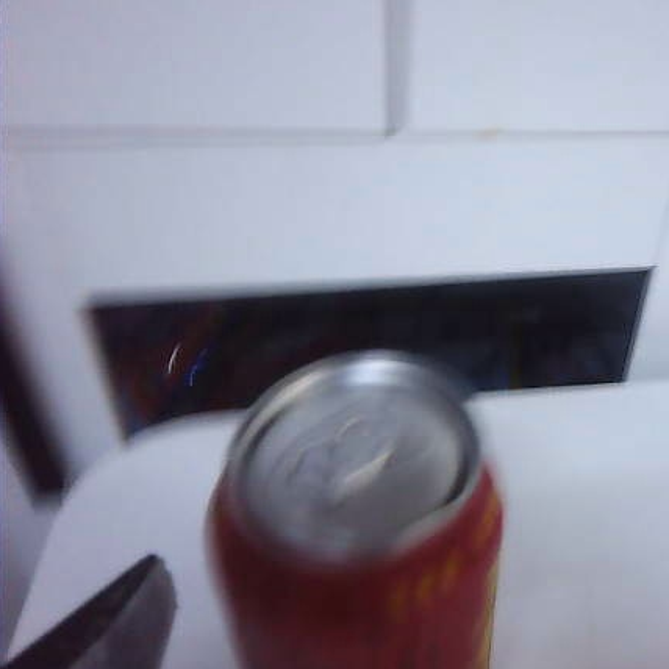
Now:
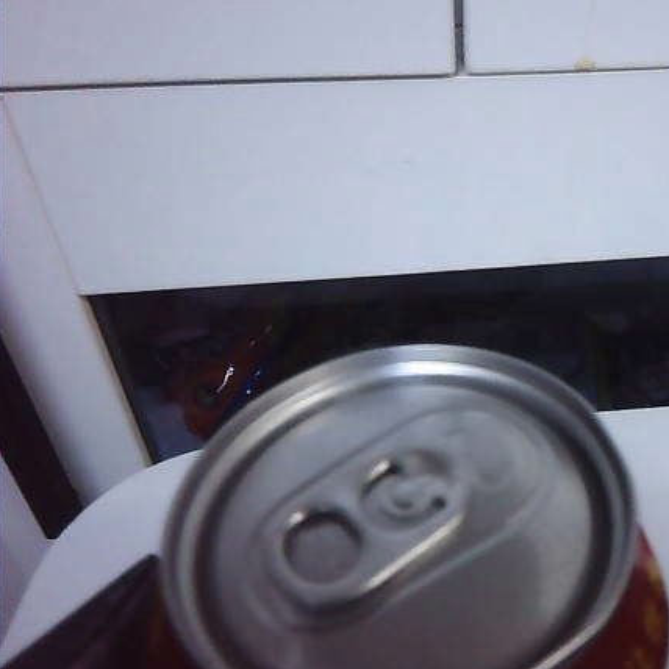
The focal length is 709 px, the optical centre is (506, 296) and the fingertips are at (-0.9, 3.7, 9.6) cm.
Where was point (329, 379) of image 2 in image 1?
[309, 377]
